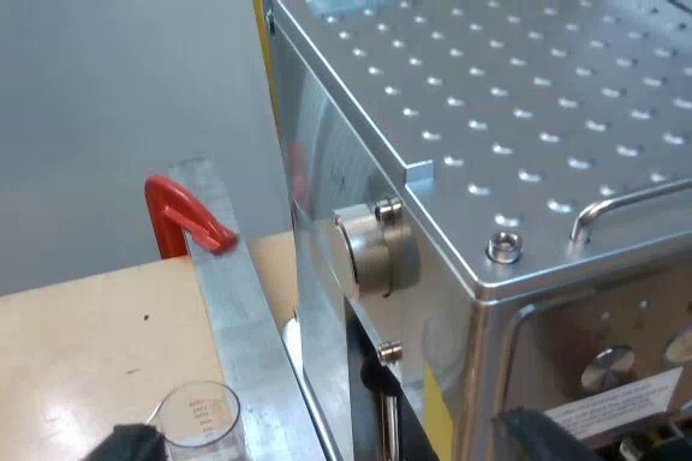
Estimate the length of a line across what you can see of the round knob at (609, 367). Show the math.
Physical span: about 1.9 cm
Endpoints: (580, 378), (633, 359)
Span in the image = sqrt((633 - 580)^2 + (378 - 359)^2) = 56 px
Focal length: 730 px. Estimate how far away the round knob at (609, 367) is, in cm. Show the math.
Distance = focal length * physical span / span in the image = 730 * 1.9 / 56 = 24.8 cm
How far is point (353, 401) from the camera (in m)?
0.401
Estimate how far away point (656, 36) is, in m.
0.301
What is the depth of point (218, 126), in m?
1.116
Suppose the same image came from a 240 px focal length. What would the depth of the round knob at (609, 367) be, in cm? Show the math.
Distance = focal length * physical span / span in the image = 240 * 1.9 / 56 = 8.1 cm
